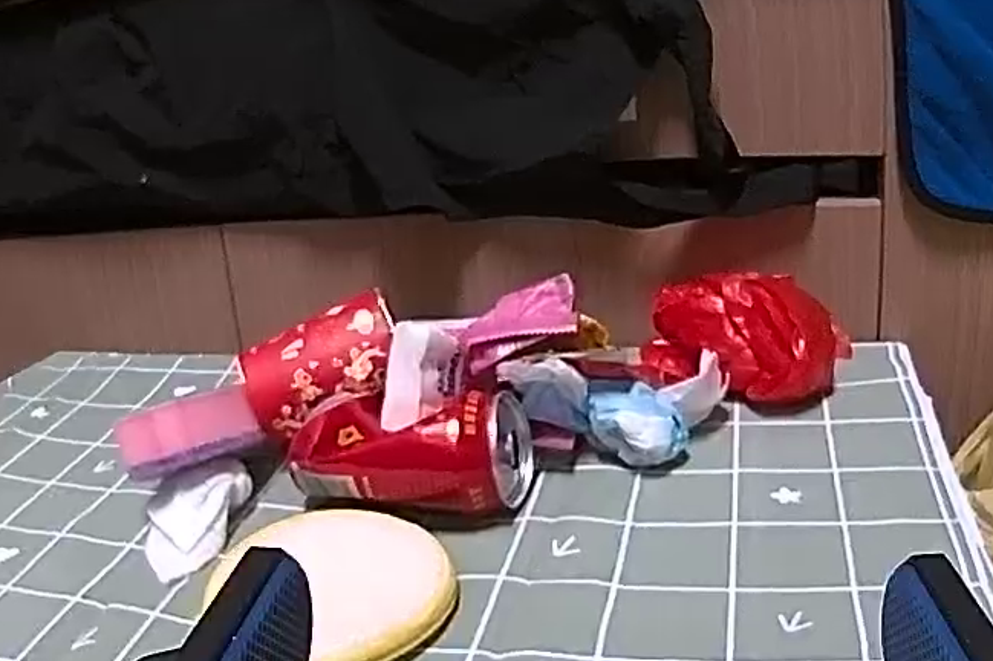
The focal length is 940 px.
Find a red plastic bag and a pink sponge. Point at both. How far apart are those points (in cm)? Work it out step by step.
Red plastic bag: at (752, 334), depth ≈ 49.9 cm
Pink sponge: at (184, 433), depth ≈ 40.4 cm
Difference across the image ≈ 27.7 cm
Depth difference = 49.9 - 40.4 = 9.5 cm
Straight-line distance = sqrt(difference across the image^2 + depth difference^2) = sqrt(27.7^2 + 9.5^2) = 29.3 cm
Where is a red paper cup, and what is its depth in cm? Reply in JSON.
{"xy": [315, 366], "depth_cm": 45.5}
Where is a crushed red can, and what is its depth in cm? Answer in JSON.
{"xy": [424, 453], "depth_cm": 40.3}
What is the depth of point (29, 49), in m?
0.570
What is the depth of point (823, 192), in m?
0.568
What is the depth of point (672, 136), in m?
0.559
